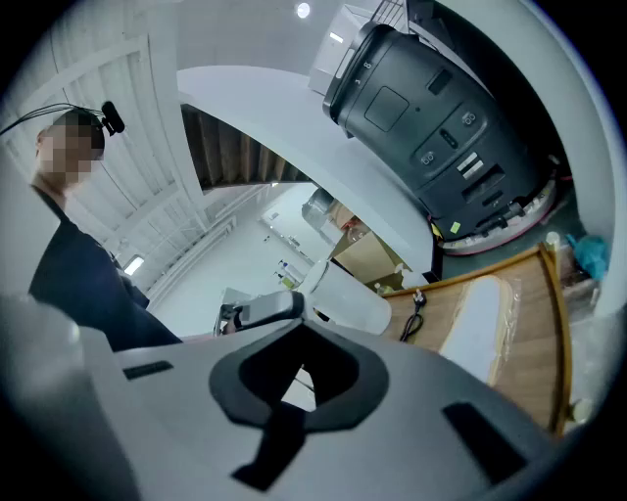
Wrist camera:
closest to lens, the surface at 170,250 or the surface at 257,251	the surface at 170,250
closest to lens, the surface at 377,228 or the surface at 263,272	the surface at 377,228
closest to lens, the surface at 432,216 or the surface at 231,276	the surface at 432,216
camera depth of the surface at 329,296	0.37 m
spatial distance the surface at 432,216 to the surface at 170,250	3.41 m
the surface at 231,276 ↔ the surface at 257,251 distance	0.76 m
